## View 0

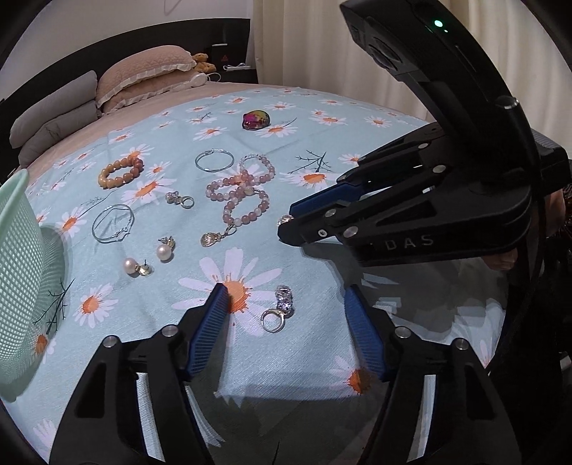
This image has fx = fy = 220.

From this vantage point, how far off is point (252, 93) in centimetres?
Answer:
55.2cm
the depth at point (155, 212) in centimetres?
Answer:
16.6cm
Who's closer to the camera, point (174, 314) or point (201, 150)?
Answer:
point (174, 314)
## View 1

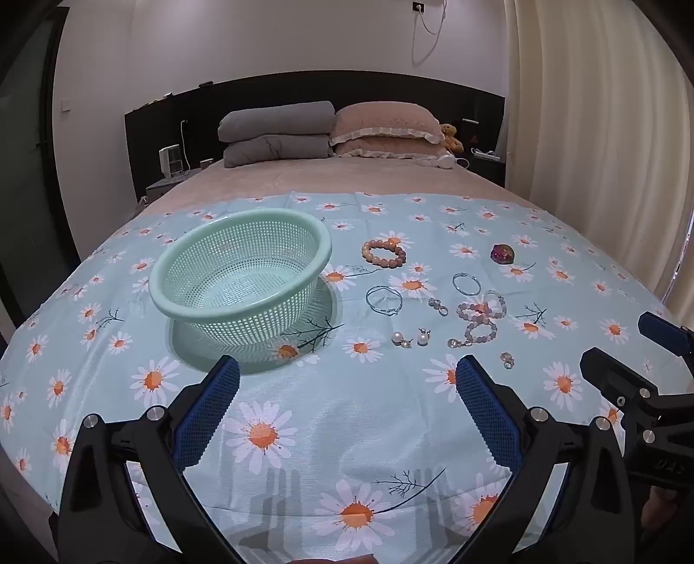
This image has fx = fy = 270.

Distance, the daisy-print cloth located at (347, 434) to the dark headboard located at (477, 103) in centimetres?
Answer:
220.1cm
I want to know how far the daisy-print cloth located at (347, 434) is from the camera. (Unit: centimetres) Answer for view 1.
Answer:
18.4cm
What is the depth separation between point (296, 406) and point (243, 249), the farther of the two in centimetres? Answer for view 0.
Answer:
6.5cm
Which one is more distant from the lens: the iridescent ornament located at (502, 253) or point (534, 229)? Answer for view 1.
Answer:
point (534, 229)
